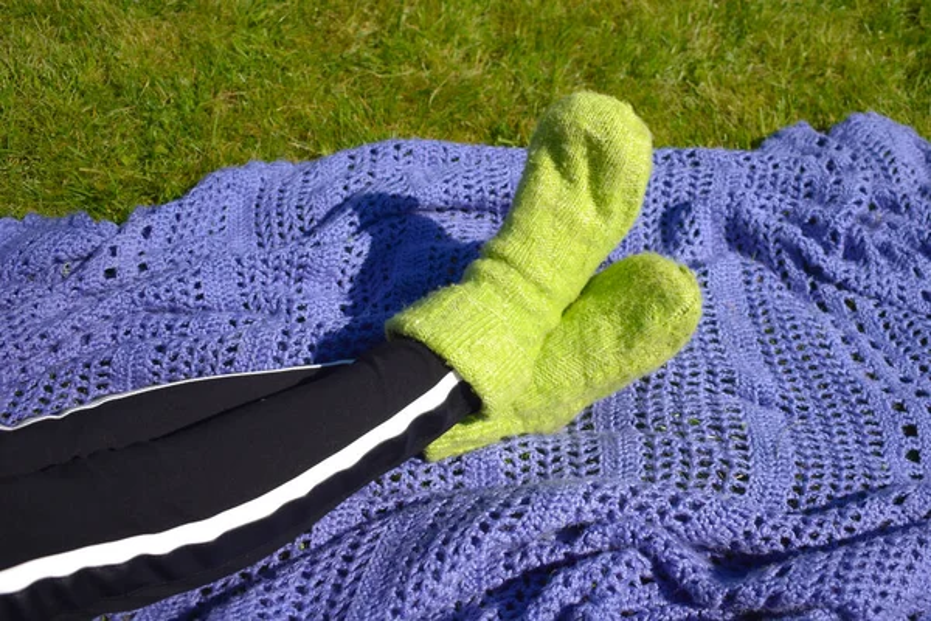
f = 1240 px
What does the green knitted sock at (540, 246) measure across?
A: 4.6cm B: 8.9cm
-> B
